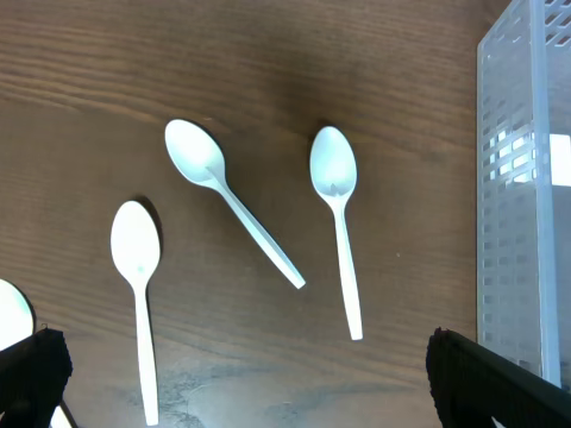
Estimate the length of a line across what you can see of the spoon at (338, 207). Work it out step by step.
Real size: about 17.1 cm
Endpoints: (327, 126), (357, 339)
Apparent size = sqrt((357 - 327)^2 + (339 - 126)^2) = 215 px
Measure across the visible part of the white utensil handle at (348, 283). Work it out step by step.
Real size: about 10.2 cm
Endpoints: (338, 209), (356, 338)
Apparent size = sqrt((356 - 338)^2 + (338 - 209)^2) = 130 px
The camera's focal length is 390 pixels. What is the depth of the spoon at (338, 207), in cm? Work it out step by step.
Depth = focal length * real size / apparent size = 390 * 17.1 / 215 = 31.0 cm
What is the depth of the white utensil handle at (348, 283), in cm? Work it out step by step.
Depth = focal length * real size / apparent size = 390 * 10.2 / 130 = 30.6 cm
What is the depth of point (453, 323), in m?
0.299
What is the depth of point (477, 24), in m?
0.352
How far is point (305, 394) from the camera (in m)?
0.290
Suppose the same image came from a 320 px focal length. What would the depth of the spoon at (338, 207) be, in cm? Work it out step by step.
Depth = focal length * real size / apparent size = 320 * 17.1 / 215 = 25.5 cm
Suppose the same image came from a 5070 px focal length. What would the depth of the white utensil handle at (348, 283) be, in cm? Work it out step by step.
Depth = focal length * real size / apparent size = 5070 * 10.2 / 130 = 397.8 cm
